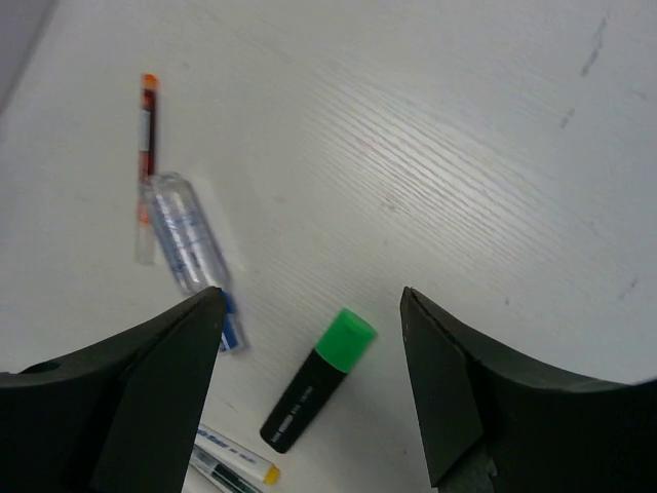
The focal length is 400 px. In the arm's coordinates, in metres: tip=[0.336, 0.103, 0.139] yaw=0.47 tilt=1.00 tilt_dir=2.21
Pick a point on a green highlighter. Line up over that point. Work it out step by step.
Green highlighter: at (350, 334)
Going straight down, the gripper lands at: (364, 294)
Error right in the image ≈ -0.007 m
Error up in the image ≈ -0.025 m
Image right, in the arm's axes = (cos(yaw), sin(yaw)) = (cos(0.47), sin(0.47)) = (0.892, 0.453)
Image up, in the arm's axes = (-sin(yaw), cos(yaw)) = (-0.453, 0.892)
Move = error right * image right + error up * image up = -0.007 * (0.892, 0.453) + (-0.025) * (-0.453, 0.892) = (0.005, -0.025) m
Target = tip + move = (0.336, 0.103) + (0.005, -0.025) = (0.341, 0.078) m
Length of the move = sqrt(0.005^2 + (-0.025)^2) = 0.025 m
Lined up before the move (within 0.02 m)? 0.025 >= 0.02, so no
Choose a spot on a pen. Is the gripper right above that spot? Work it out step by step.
Pen: at (145, 249)
Going straight down, the gripper lands at: (364, 294)
Error right in the image ≈ -0.168 m
Error up in the image ≈ 0.033 m
Image right, in the arm's axes = (cos(yaw), sin(yaw)) = (cos(0.47), sin(0.47)) = (0.892, 0.453)
Image up, in the arm's axes = (-sin(yaw), cos(yaw)) = (-0.453, 0.892)
Move = error right * image right + error up * image up = -0.168 * (0.892, 0.453) + 0.033 * (-0.453, 0.892) = (-0.165, -0.047) m
Target = tip + move = (0.336, 0.103) + (-0.165, -0.047) = (0.171, 0.056) m
Length of the move = sqrt((-0.165)^2 + (-0.047)^2) = 0.172 m
Lined up (within 0.02 m)? 0.172 >= 0.02, so no
